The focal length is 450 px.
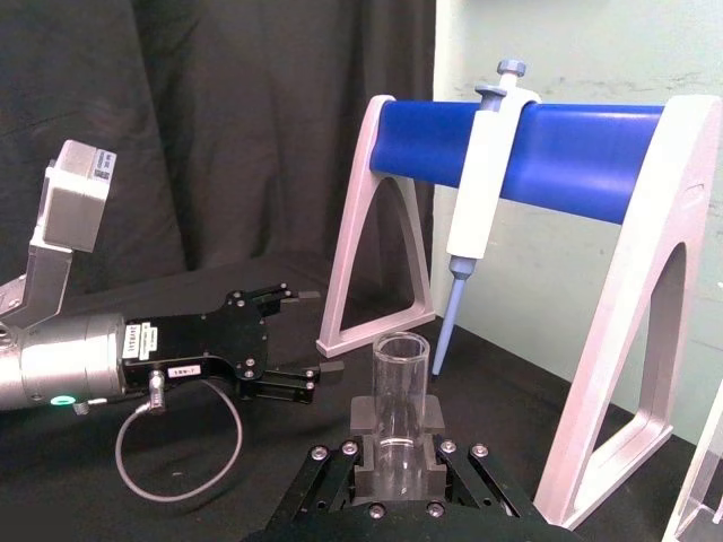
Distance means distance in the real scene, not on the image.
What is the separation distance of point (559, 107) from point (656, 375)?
8.64 inches

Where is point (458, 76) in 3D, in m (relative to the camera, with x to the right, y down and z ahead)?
(0.179, -0.360, 0.813)

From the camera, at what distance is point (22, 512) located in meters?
0.324

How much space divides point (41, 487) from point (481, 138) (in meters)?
0.421

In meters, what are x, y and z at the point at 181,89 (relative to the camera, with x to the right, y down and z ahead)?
(-0.264, -0.269, 0.651)

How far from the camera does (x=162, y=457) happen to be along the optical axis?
368mm

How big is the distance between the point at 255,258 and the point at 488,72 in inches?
20.46

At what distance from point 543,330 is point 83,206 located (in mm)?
802

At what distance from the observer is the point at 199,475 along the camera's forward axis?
352 mm

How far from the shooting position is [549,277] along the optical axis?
2.611 ft

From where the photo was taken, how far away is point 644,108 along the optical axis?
0.842 feet

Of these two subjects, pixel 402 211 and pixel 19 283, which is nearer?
pixel 19 283

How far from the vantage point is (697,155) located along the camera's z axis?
0.235 meters

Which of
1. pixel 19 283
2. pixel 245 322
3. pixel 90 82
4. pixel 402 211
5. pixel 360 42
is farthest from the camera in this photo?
pixel 360 42

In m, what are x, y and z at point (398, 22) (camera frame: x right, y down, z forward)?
(0.064, -0.427, 0.754)

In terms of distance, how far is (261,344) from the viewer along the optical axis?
326 millimetres

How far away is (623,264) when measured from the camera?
0.824ft

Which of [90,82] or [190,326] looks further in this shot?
[90,82]

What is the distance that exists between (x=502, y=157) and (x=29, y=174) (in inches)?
23.49

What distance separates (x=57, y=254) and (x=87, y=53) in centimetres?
46.9

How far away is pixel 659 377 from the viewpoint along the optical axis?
0.343 metres

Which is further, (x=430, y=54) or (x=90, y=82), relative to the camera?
(x=430, y=54)

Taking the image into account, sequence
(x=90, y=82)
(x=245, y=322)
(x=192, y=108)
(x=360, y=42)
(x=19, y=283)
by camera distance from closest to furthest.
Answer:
(x=19, y=283) → (x=245, y=322) → (x=90, y=82) → (x=192, y=108) → (x=360, y=42)
